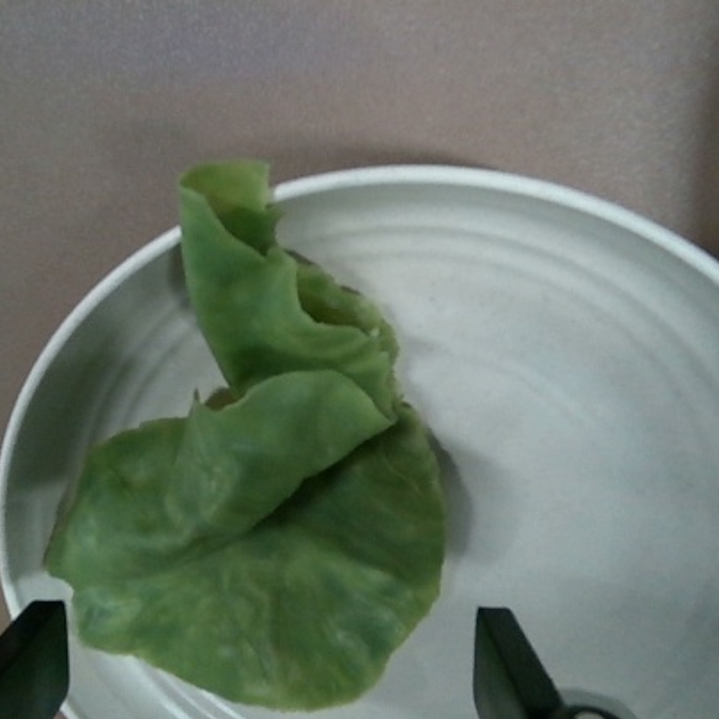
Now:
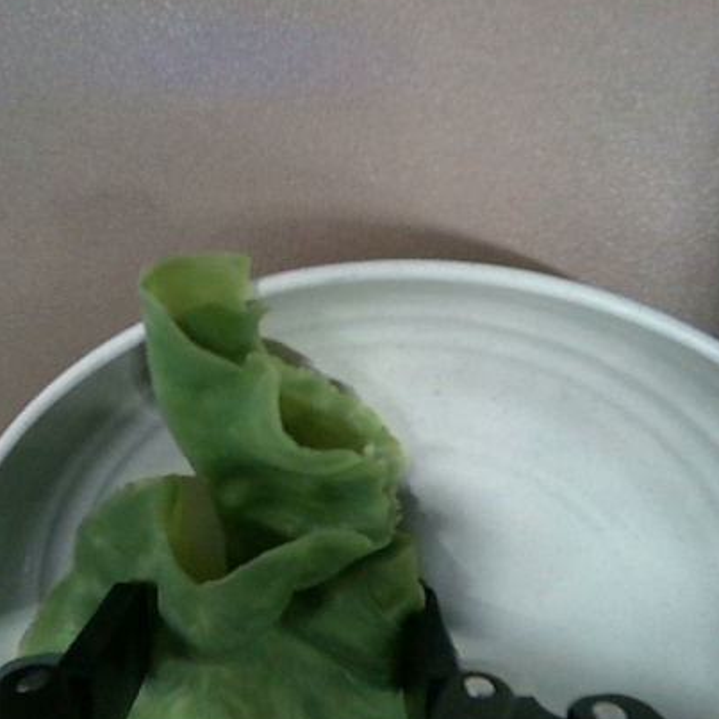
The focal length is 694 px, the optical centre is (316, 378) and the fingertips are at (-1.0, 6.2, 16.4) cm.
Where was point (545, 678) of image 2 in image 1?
[532, 564]
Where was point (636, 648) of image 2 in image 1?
[613, 534]
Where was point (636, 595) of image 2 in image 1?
[612, 483]
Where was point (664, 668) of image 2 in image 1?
[639, 552]
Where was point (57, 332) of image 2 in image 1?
[97, 253]
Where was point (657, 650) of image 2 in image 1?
[632, 535]
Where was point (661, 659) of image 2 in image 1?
[635, 543]
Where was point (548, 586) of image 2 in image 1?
[533, 476]
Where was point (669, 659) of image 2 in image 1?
[643, 543]
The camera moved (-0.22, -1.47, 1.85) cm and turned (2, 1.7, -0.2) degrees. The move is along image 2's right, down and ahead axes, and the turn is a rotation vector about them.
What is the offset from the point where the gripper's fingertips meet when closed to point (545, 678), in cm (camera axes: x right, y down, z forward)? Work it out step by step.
Match in image 1: (532, 564)
Lens distortion: small
Corrected for the turn = (532, 564) rotated by (-2, -1.7, 0.2) degrees = (511, 589)
Shift in y = 589 − 678 = -89 px
Pixels from centre = 589 − 378 = 211 px
Depth = (focal length × move down − pixels from centre × move ahead) ÷ shift = (694 × (-1.47) − 211 × 1.85) ÷ (-89) = (-1020.18 − 390.35) ÷ (-89) = -1410.53 ÷ (-89) = 15.8 cm
Right of the camera = (x − centre x) × depth ÷ focal length = (545 − 316) × 15.8 ÷ 694 = 5.2 cm
Down from the camera = (y − centre y) × depth ÷ focal length = (678 − 378) × 15.8 ÷ 694 = 6.8 cm
From the fingertips = (right, down, depth) − fingertips = (5.2, 6.8, 15.8) − (-1.0, 6.2, 16.4) = (6.2, 0.6, -0.6) cm
Between the fingers? no
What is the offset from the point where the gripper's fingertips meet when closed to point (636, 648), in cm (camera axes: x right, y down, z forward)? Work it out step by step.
Match in image 1: (613, 534)
Lens distortion: small
Corrected for the turn = (613, 534) rotated by (-2, -1.7, 0.2) degrees = (591, 559)
Shift in y = 559 − 648 = -89 px
Pixels from centre = 559 − 378 = 181 px
Depth = (focal length × move down − pixels from centre × move ahead) ÷ shift = (694 × (-1.47) − 181 × 1.85) ÷ (-89) = (-1020.18 − 334.85) ÷ (-89) = -1355.03 ÷ (-89) = 15.2 cm
Right of the camera = (x − centre x) × depth ÷ focal length = (636 − 316) × 15.2 ÷ 694 = 7.0 cm
Down from the camera = (y − centre y) × depth ÷ focal length = (648 − 378) × 15.2 ÷ 694 = 5.9 cm
From the fingertips = (right, down, depth) − fingertips = (7.0, 5.9, 15.2) − (-1.0, 6.2, 16.4) = (8.0, -0.3, -1.2) cm
Between the fingers? no
